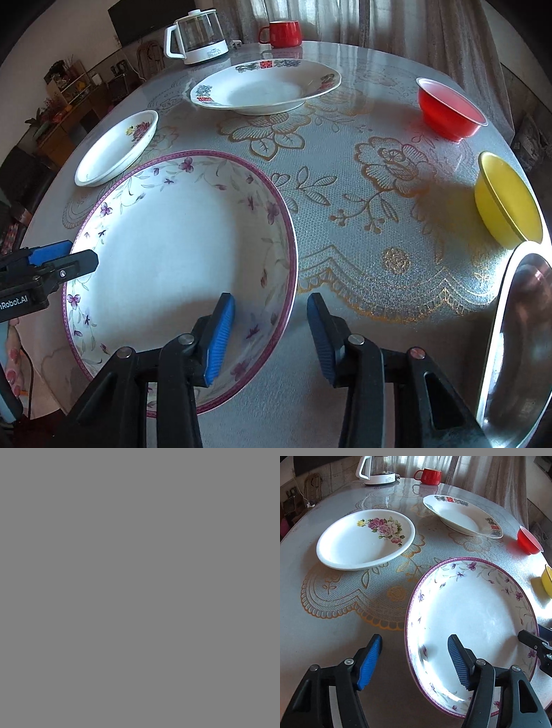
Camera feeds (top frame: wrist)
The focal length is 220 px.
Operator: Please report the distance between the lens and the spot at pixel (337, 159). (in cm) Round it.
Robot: 19 centimeters.
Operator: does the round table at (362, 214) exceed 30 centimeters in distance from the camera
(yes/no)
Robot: No.
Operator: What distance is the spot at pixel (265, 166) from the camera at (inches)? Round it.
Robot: 7 inches.
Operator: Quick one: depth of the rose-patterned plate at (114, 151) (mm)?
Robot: 248 millimeters.
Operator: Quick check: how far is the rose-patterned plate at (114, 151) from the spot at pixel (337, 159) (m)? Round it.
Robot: 0.32 meters.
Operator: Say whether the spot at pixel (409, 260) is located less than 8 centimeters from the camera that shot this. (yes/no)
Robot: No.
